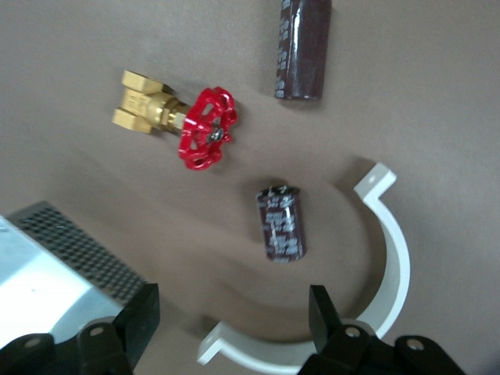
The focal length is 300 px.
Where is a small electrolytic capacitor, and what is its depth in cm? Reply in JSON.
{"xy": [280, 223], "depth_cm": 20.4}
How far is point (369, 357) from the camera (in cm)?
10.0
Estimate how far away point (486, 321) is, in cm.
24.3
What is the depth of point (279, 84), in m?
0.18
